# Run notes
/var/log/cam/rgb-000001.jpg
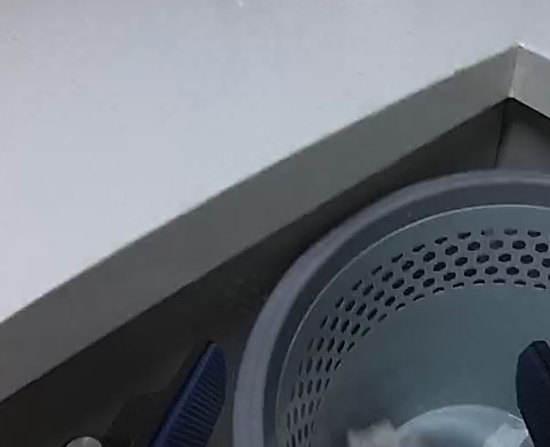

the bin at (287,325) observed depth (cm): 23.8
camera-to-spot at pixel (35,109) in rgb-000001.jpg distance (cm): 27.3
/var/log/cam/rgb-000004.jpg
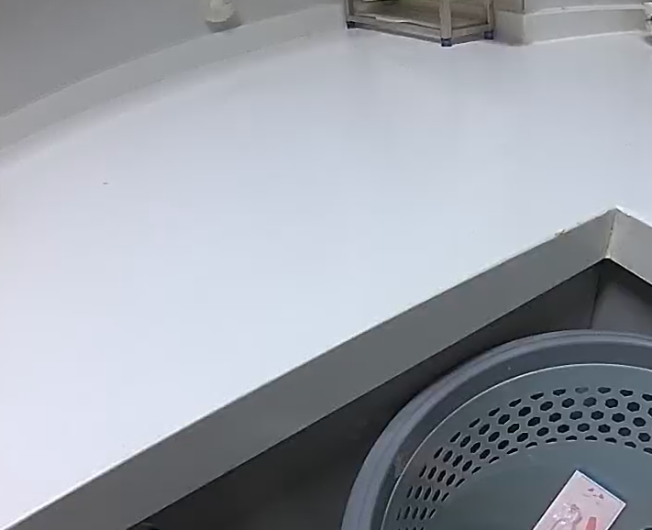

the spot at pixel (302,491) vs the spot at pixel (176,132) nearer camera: spot at pixel (302,491)
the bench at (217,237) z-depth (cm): 31.7
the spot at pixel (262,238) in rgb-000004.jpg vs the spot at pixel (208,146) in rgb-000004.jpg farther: spot at pixel (208,146) in rgb-000004.jpg
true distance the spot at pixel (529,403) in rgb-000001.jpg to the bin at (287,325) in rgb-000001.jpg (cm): 14.4
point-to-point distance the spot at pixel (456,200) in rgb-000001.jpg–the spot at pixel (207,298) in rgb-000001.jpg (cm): 14.3
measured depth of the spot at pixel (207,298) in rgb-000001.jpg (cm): 25.1
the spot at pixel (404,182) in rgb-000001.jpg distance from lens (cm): 28.0
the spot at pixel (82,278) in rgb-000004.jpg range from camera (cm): 30.9
